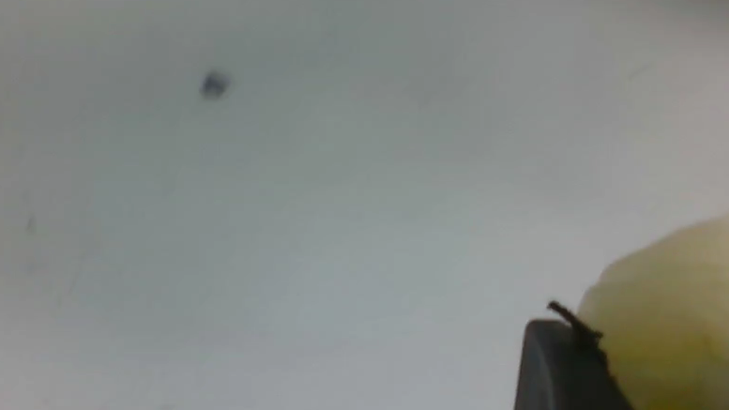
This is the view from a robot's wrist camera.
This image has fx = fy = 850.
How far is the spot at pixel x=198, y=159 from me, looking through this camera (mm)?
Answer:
About 162 mm
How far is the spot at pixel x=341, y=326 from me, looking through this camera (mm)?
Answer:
About 179 mm
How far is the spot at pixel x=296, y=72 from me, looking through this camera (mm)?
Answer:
About 159 mm
